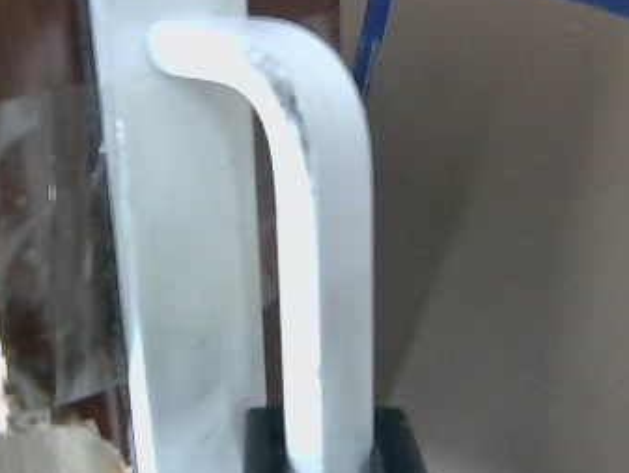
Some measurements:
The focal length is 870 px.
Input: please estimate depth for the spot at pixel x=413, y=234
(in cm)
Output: It's 32.1 cm away.
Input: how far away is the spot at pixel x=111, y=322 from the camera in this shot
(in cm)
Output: 14.0 cm from the camera.
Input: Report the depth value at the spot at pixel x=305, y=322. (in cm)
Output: Its depth is about 12.4 cm.
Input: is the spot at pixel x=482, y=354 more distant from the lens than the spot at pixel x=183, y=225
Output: Yes.
